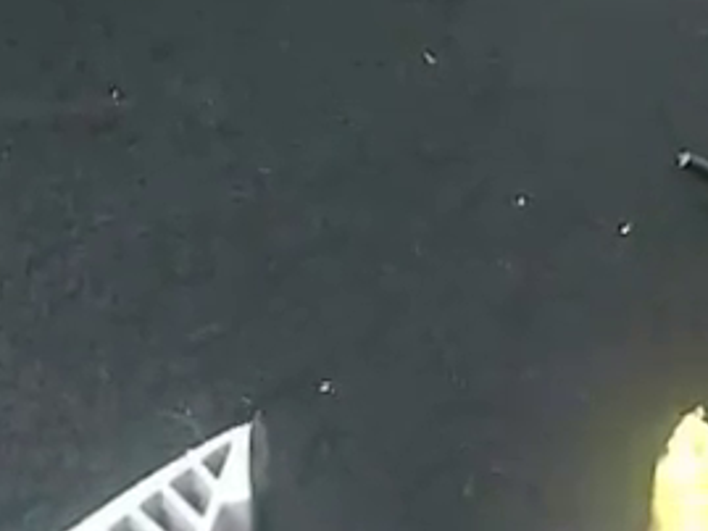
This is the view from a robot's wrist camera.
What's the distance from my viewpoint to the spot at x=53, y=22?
27.9 cm
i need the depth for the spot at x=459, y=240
25.0 cm
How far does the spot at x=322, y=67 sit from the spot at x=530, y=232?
6.4 cm
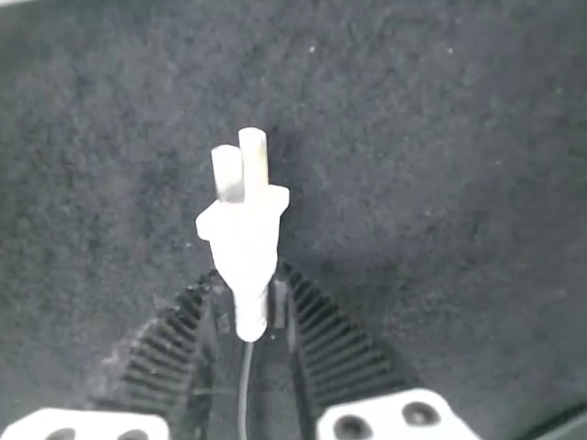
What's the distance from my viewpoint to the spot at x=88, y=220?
11.4 cm
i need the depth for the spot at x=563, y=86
10.2 cm
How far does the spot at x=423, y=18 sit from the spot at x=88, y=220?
9.4 cm
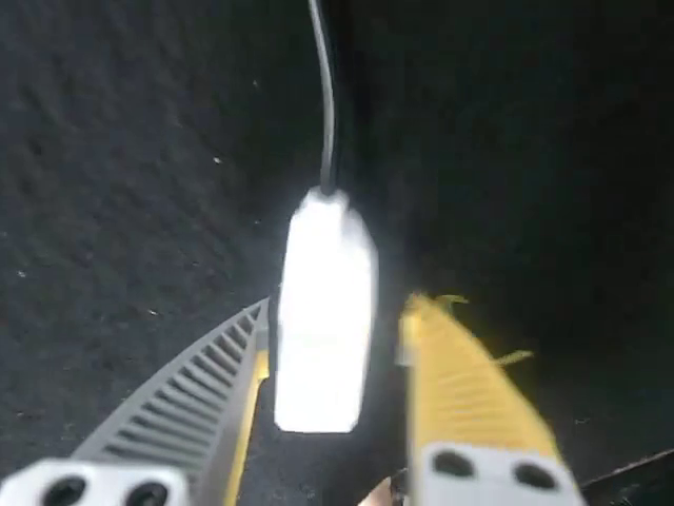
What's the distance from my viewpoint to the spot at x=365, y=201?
13.1 cm
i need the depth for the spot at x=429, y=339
10.9 cm
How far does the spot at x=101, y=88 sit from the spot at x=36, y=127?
2.0 cm
